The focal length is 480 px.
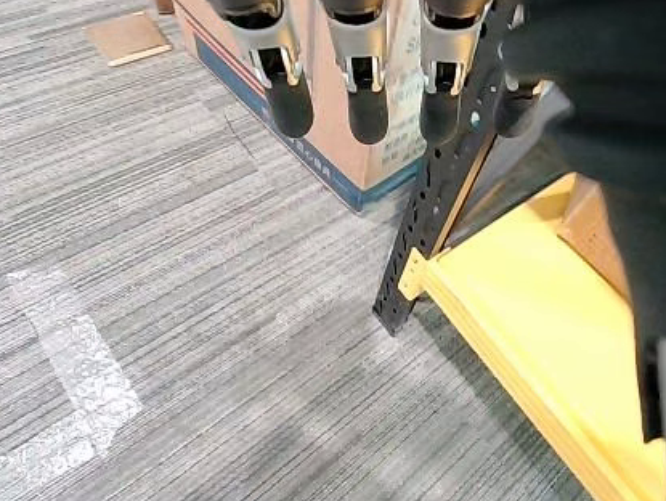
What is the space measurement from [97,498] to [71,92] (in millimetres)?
597

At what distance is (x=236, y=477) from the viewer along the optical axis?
55.4 centimetres

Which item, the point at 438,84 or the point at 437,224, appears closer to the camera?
the point at 438,84

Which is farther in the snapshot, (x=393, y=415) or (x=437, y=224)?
(x=393, y=415)

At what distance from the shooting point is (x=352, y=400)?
1.936ft

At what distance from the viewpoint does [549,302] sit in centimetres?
44.1

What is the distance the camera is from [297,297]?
0.654 metres

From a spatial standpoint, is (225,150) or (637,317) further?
(225,150)

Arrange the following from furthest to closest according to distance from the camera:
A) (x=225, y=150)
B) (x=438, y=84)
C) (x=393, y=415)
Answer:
(x=225, y=150), (x=393, y=415), (x=438, y=84)

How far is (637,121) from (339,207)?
0.680 metres

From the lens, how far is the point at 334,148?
66.1cm

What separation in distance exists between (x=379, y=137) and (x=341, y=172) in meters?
0.507

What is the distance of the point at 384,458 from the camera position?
56.0cm

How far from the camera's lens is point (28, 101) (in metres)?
0.816

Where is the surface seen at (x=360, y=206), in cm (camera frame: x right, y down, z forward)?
(4.2, -6.5, 71.6)

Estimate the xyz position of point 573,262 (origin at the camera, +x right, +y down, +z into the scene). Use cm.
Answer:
(24.6, 1.4, 46.5)

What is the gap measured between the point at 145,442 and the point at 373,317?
0.281 metres

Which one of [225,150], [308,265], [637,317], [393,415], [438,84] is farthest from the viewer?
[225,150]

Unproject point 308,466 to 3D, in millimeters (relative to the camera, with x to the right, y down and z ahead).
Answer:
(-22, 233, 557)

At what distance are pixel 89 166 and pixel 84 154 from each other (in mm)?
23

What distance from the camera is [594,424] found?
392mm

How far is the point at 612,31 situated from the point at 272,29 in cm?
9.6

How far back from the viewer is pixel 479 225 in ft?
1.606
